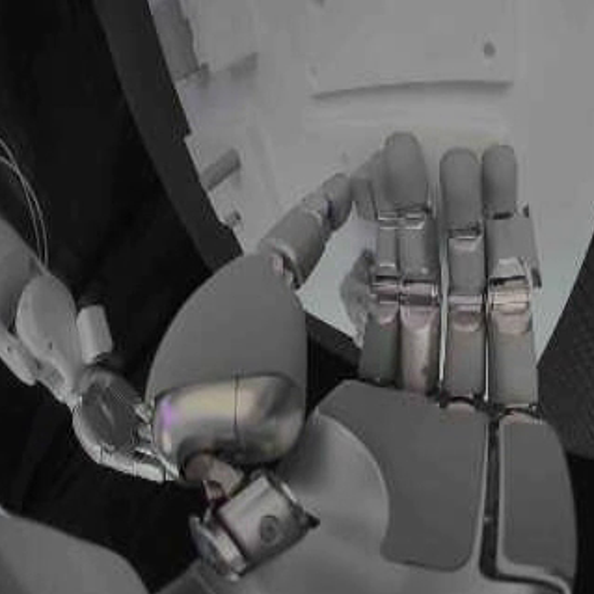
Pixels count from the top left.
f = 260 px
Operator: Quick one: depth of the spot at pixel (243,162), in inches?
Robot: Approximately 8 inches.
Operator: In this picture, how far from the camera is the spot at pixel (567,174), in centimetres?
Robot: Approximately 6 centimetres.
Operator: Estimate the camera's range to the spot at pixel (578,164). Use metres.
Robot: Approximately 0.05 metres.
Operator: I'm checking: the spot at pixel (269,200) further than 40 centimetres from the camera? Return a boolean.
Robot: False
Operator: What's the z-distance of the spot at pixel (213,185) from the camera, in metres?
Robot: Approximately 0.20 metres.
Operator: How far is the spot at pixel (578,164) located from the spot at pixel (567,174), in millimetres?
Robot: Approximately 6 millimetres.
